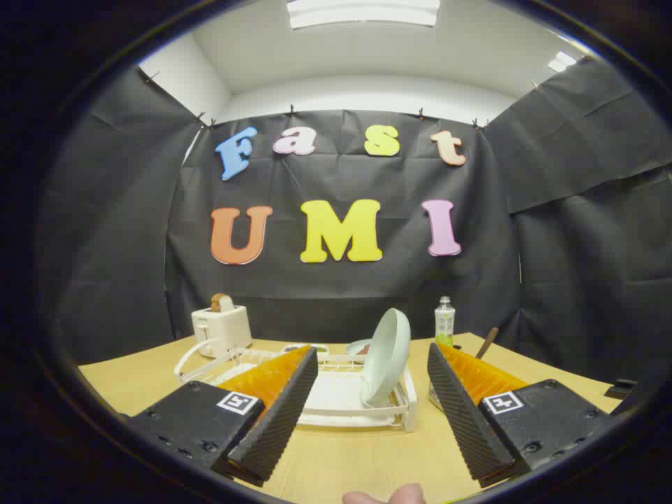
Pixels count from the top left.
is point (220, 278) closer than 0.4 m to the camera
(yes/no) No.
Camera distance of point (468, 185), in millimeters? Roughly 977 mm.
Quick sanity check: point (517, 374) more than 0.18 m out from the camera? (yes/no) Yes.
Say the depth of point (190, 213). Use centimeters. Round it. Roughly 94 cm.
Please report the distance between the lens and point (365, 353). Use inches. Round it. Roughly 26 in.
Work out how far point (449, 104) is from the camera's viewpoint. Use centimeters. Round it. Roughly 113 cm.
